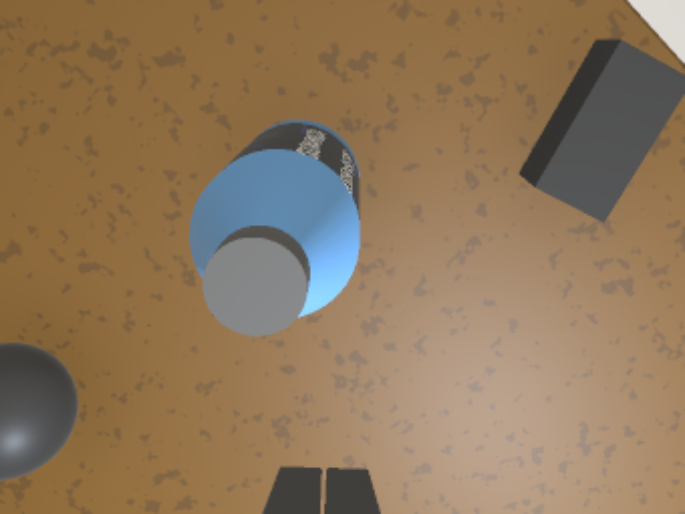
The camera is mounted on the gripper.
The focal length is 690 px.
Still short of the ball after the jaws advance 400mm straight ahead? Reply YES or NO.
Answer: NO
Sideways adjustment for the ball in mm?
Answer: 152mm left
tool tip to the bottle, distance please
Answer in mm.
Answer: 103mm
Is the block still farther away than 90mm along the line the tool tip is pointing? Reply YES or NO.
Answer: YES
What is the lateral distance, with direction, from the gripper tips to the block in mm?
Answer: 120mm right
